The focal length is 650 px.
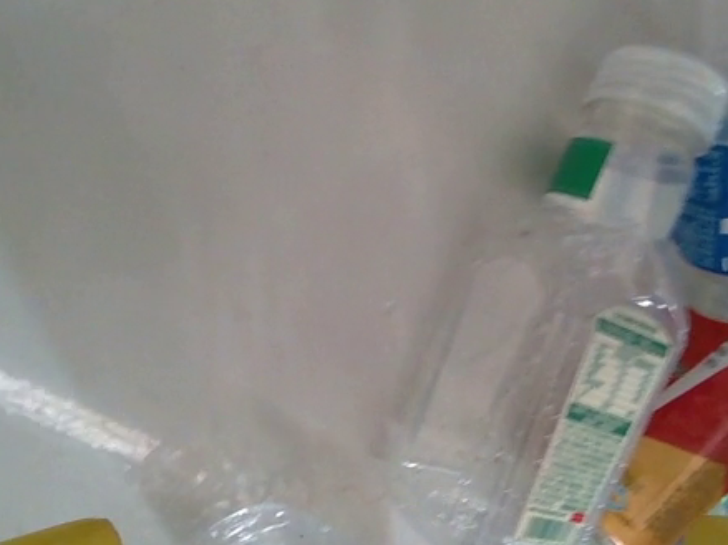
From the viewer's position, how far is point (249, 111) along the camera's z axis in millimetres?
179

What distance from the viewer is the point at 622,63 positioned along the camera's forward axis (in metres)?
0.194

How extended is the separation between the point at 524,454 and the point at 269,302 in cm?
8.6

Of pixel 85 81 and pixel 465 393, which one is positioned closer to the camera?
pixel 85 81

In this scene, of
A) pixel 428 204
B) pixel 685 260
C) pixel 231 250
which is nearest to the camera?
pixel 231 250

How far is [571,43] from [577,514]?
150 millimetres

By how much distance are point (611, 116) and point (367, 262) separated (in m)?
0.085

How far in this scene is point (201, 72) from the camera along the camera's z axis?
171 mm

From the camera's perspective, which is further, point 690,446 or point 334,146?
point 690,446

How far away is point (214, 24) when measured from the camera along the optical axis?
0.170 metres

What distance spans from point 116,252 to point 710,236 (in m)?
0.189

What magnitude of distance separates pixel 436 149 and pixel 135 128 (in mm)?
89

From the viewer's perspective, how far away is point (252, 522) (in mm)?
213

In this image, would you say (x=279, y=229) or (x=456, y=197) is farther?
(x=456, y=197)

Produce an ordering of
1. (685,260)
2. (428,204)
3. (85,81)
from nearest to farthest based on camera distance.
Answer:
(85,81)
(428,204)
(685,260)

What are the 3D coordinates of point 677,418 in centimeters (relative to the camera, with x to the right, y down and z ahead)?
(11.0, 5.1, 22.0)

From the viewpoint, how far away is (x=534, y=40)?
210 mm

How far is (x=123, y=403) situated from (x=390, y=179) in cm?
10.2

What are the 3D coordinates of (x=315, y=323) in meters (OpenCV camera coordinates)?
(-0.015, 0.016, 0.204)

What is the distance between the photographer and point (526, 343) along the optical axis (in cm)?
17.8

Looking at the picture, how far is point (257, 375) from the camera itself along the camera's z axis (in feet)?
0.656

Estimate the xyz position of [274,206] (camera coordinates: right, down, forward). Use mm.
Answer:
(-25, -19, 189)

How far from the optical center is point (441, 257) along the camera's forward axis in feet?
0.711
